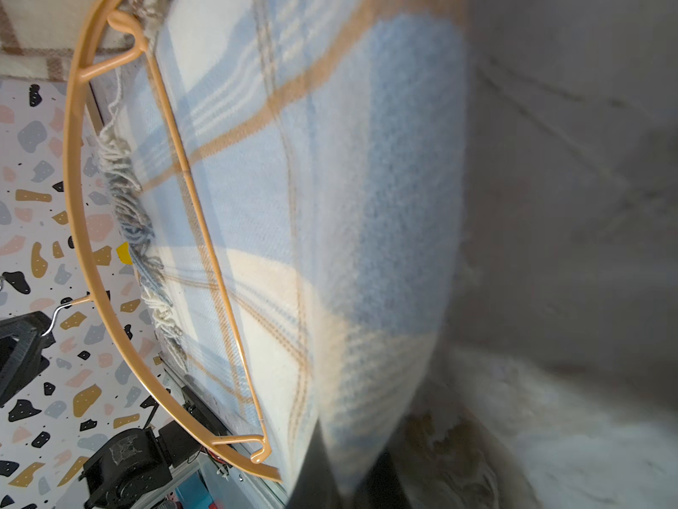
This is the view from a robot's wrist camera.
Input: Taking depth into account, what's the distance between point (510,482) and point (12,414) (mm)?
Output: 876 millimeters.
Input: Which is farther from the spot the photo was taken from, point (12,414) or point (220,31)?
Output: Point (12,414).
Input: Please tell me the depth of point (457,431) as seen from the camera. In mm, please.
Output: 121 millimeters.
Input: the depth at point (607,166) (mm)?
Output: 65 millimeters.
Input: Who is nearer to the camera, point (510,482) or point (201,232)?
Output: Point (510,482).
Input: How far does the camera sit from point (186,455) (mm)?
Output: 468 millimeters.
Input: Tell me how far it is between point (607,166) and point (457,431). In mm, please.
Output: 107 millimeters.
